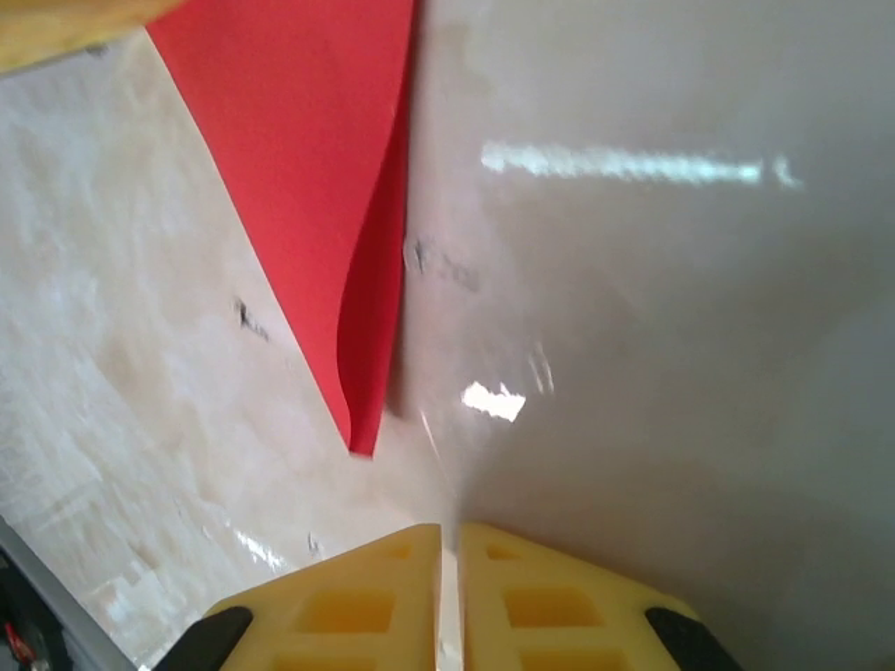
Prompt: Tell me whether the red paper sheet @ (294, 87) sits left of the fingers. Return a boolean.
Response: True

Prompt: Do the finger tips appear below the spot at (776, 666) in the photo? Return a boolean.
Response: False.

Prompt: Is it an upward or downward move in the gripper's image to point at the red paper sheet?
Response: Up.

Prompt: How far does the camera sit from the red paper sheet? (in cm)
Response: 8.3 centimetres.

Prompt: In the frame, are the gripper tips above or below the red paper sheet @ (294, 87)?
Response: Below.

